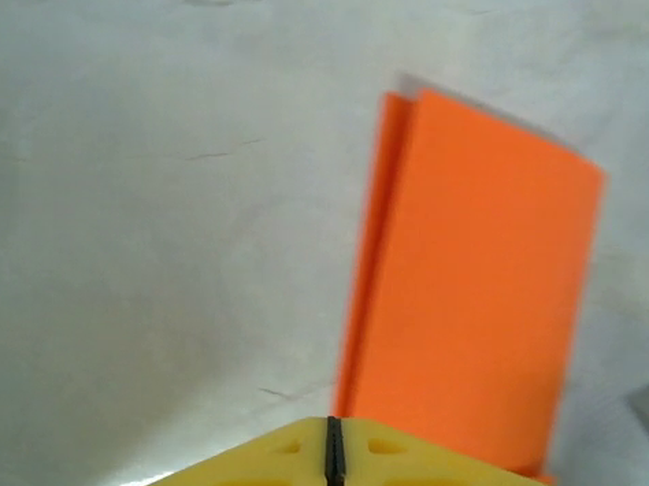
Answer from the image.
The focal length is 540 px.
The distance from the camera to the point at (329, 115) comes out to 11 cm.
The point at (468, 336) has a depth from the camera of 15 cm.
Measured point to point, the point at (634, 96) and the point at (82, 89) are 19 cm apart.
